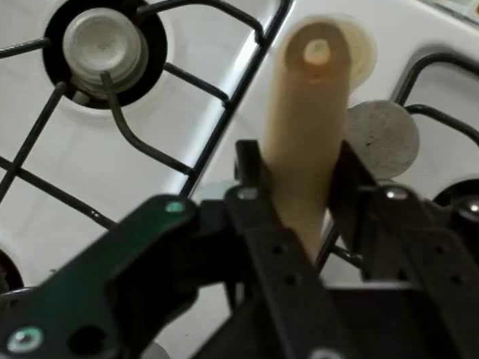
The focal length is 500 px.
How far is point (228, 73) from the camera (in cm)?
38.7
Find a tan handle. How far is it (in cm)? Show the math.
Position in the image: (305, 129)
Endpoints: (266, 131), (341, 144)
Size in the image = √((341 − 266)² + (144 − 131)²) = 76 px
True size ≈ 2.3 cm
Distance from the camera = focal length × true size / size in the image = 500 × 2.3 / 76 = 15.1 cm
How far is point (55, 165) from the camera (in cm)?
38.5
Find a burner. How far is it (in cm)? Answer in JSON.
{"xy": [104, 41], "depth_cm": 38.6}
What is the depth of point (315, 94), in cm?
13.3
